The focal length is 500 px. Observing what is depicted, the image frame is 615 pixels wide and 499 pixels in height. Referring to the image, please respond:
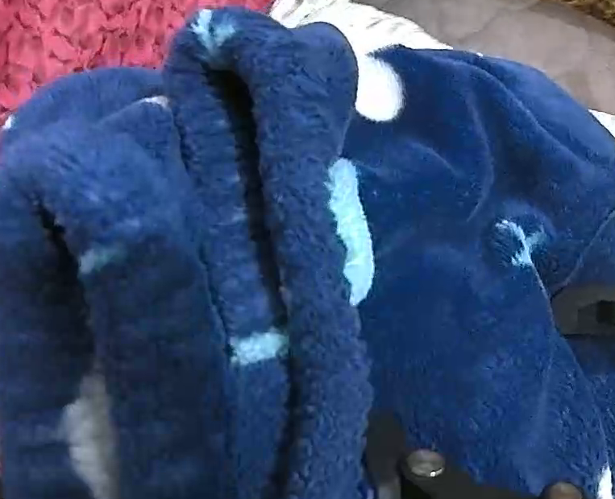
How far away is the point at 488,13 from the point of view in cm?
68.6

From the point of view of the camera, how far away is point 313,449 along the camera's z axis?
6.7cm

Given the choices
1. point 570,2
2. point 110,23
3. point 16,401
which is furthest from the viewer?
point 570,2

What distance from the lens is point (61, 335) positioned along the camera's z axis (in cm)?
6.2

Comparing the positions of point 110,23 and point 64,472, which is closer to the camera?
point 64,472

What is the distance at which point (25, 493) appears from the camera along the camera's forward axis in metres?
0.057

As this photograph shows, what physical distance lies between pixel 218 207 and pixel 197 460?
0.037 m

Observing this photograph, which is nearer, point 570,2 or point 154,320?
point 154,320

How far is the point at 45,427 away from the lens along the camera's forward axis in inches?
2.37

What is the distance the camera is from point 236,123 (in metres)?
0.076

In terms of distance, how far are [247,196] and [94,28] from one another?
29.8 cm

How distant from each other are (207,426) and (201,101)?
0.050 meters

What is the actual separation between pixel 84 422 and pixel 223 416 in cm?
2.0

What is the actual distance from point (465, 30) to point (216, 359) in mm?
798

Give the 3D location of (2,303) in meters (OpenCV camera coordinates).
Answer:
(-0.042, 0.008, 0.060)

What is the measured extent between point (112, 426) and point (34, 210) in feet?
0.106

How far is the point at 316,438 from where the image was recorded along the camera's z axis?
0.223 feet

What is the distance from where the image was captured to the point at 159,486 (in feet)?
0.201

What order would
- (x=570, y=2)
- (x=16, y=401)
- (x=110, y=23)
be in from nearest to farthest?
(x=16, y=401) → (x=110, y=23) → (x=570, y=2)

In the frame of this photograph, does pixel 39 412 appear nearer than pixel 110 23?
Yes

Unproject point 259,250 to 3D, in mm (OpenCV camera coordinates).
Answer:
(-7, 0, 73)

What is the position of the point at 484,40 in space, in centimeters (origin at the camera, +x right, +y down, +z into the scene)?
(29.4, -32.7, 70.9)

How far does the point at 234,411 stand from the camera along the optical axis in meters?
0.068
